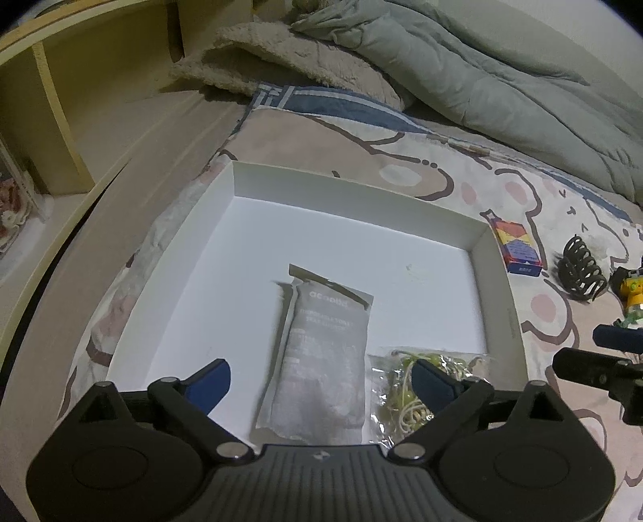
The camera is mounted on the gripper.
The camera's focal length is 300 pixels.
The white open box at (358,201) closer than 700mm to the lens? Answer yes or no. yes
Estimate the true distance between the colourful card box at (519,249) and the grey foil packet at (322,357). About 310mm apart.
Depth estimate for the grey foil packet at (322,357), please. I'd estimate 222mm.
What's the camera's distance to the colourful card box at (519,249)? 339mm.
